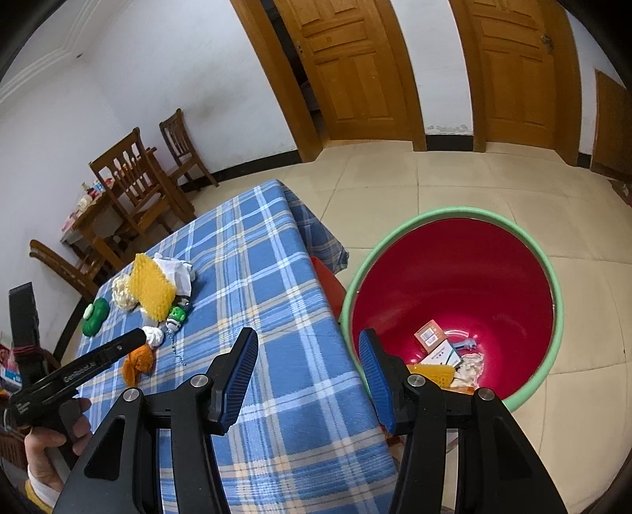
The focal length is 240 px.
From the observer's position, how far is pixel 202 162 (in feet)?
6.755

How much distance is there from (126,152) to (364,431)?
1683mm

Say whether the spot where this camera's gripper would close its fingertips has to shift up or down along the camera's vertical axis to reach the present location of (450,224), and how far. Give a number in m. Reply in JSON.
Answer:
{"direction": "up", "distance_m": 0.094}

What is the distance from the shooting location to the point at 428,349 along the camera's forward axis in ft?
1.194

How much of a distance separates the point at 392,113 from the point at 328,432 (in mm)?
1988

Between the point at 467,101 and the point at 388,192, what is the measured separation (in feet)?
2.951

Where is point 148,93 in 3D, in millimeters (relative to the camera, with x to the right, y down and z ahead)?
(-1633, -1779, 1538)

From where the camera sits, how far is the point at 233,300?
0.267 metres

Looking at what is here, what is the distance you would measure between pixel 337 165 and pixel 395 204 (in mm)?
699

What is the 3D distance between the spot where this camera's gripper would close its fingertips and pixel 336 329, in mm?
77

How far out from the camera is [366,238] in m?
1.080

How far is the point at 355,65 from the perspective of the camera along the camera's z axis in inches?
52.12

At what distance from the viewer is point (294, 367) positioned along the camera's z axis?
0.189m

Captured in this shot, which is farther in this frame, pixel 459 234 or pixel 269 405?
pixel 459 234

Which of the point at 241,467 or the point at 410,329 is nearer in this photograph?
the point at 241,467

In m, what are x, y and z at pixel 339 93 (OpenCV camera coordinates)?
(0.232, -1.446, 1.613)

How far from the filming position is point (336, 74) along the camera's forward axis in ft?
4.831

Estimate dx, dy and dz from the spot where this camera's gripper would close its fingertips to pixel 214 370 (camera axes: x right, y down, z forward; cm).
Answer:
(-3.9, 0.3, -4.5)

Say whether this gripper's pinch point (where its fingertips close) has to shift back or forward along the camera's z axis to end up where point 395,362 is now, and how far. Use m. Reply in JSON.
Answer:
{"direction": "back", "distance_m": 0.041}

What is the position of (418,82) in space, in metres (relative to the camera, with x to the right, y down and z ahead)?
(0.668, -1.174, 1.077)

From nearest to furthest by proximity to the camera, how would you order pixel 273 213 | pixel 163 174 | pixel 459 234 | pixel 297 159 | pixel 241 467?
pixel 241 467 → pixel 459 234 → pixel 273 213 → pixel 163 174 → pixel 297 159

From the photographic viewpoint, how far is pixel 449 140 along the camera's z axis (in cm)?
130.5

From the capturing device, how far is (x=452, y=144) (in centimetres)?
131.4

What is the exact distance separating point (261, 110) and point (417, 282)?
1863mm

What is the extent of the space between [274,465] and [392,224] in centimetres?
109.0

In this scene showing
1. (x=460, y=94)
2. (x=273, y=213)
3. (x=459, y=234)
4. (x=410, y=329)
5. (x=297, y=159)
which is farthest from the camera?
(x=297, y=159)

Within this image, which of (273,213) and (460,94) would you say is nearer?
(273,213)
